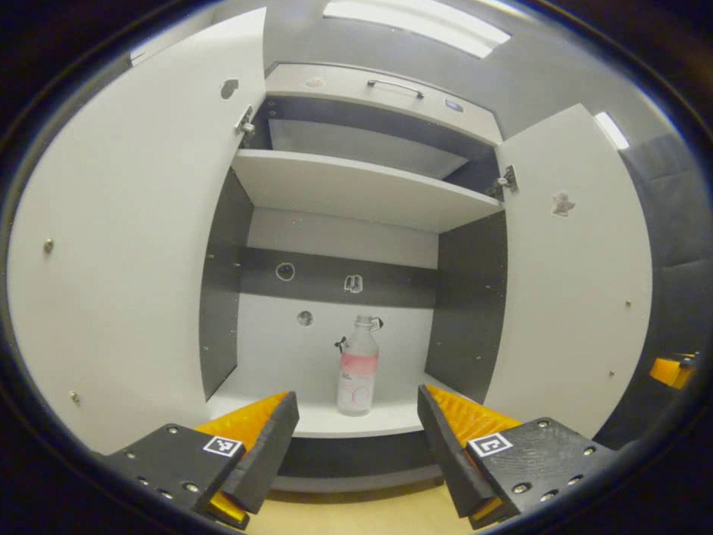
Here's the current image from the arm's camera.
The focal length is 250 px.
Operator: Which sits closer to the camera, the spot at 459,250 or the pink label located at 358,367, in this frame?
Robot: the pink label located at 358,367
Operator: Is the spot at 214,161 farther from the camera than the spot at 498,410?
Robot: no
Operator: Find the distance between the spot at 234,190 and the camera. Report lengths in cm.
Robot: 39.2 centimeters
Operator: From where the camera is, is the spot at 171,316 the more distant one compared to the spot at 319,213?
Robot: no
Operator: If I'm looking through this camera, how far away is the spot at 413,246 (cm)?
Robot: 64.8 centimeters
